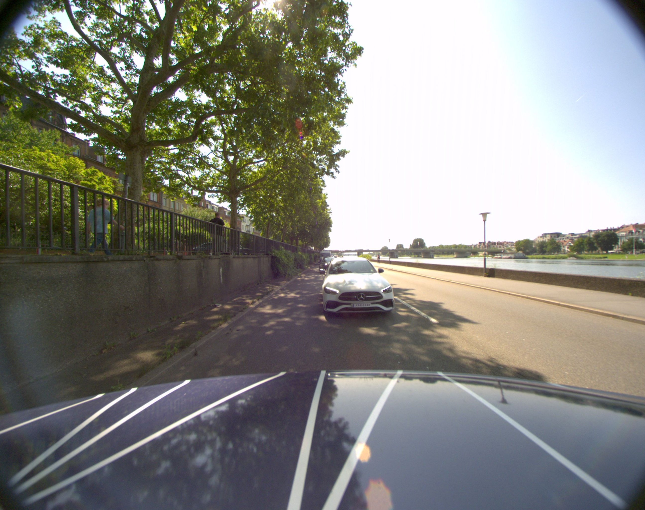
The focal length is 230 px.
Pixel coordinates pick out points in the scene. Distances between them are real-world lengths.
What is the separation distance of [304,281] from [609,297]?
13.1m

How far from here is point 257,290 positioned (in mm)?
10119

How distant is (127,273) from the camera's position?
3.87 metres

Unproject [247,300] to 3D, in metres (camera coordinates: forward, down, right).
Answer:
(8.02, 1.52, -2.70)

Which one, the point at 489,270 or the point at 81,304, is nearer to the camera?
the point at 81,304

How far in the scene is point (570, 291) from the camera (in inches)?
352

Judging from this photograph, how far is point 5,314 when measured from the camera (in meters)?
2.40

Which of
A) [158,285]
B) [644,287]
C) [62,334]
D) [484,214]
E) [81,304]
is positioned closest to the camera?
[62,334]

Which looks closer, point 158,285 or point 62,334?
point 62,334

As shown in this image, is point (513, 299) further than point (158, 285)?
Yes

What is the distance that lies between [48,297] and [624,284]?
14.2m

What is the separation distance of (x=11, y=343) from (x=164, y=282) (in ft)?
7.65

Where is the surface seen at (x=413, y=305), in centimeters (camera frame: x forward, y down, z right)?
(734, 154, 291)

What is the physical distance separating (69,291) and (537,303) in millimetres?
11260

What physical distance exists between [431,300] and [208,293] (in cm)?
728

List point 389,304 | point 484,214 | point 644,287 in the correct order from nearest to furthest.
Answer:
point 389,304
point 644,287
point 484,214

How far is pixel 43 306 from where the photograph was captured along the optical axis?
8.94ft

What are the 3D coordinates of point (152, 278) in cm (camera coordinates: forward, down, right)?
(442, 40, -335)

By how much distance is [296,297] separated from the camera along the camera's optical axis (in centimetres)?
899

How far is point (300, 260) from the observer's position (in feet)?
81.1

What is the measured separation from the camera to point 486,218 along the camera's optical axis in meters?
13.8

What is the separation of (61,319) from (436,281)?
50.2 ft

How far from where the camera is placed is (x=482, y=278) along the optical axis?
46.6 ft
